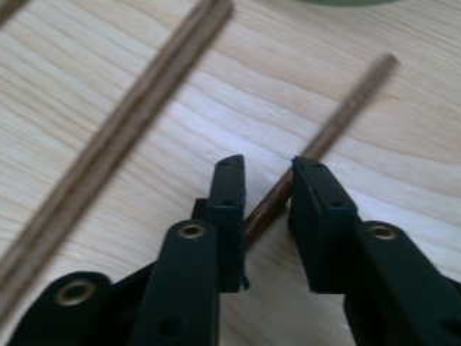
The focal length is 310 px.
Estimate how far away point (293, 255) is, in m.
0.108
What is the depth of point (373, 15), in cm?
14.7
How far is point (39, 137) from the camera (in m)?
0.119
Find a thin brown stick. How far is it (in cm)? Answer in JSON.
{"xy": [0, 291], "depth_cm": 9.9}
